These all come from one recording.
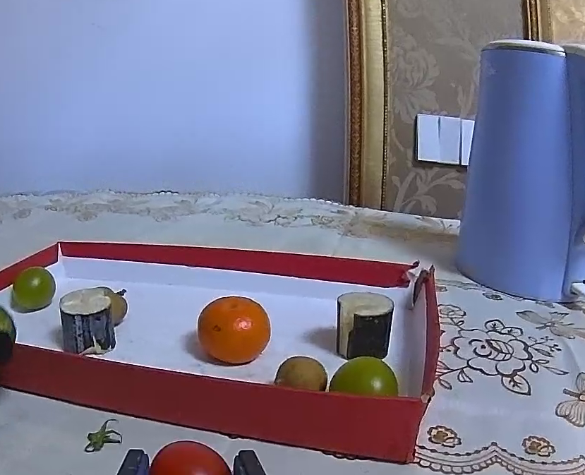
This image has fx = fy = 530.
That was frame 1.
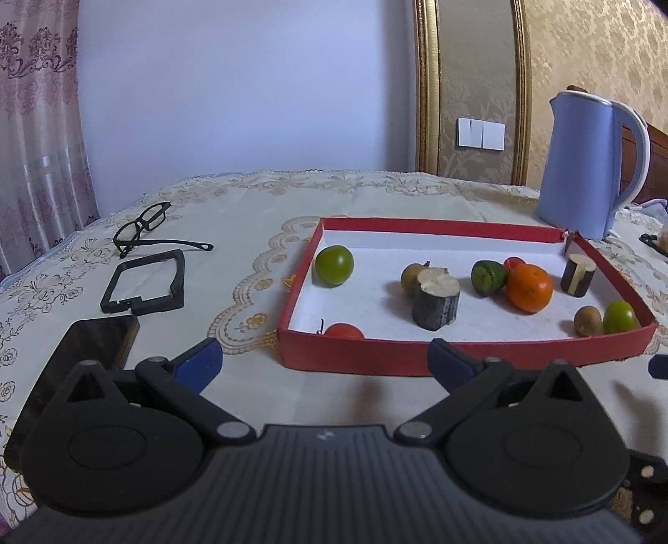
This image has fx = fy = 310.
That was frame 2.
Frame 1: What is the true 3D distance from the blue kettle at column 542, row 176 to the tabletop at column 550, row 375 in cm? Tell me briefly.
19.3 cm or so.

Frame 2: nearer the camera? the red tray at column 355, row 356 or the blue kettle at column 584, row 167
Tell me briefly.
Looks like the red tray.

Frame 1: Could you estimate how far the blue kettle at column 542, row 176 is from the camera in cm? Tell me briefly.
That's 43.1 cm.

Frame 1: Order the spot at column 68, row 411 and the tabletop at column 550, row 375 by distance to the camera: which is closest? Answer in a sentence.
The spot at column 68, row 411 is closer to the camera.

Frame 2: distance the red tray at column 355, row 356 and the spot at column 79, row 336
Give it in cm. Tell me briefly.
Looks like 23.1 cm.

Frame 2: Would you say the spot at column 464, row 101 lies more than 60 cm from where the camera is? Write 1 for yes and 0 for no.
1

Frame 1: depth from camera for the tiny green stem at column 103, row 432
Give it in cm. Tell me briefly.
23.3 cm from the camera.

